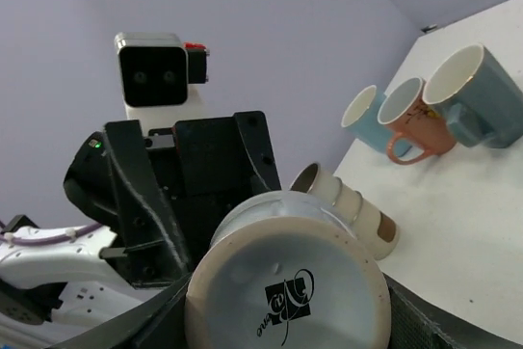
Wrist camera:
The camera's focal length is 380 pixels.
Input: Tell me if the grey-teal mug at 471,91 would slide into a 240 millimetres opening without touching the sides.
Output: Yes
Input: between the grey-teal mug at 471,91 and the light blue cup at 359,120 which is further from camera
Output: light blue cup
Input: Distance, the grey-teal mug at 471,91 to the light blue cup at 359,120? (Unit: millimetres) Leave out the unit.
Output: 213
